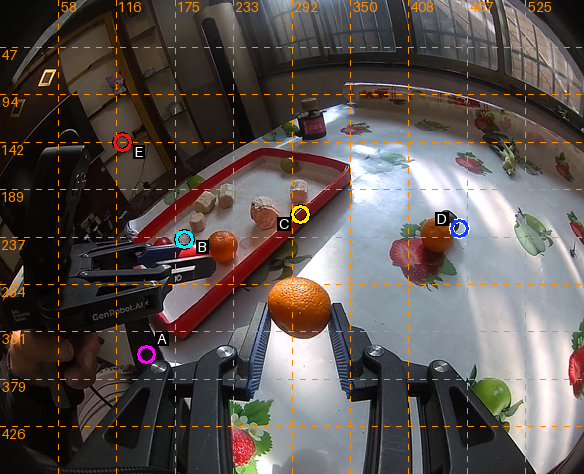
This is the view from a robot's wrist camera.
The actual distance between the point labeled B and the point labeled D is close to 36.4 cm.
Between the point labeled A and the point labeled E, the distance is 210.2 cm.
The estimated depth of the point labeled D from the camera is 21.5 cm.
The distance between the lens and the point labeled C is 24.5 cm.
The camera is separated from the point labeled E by 135.3 cm.
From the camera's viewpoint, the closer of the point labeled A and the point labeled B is the point labeled A.
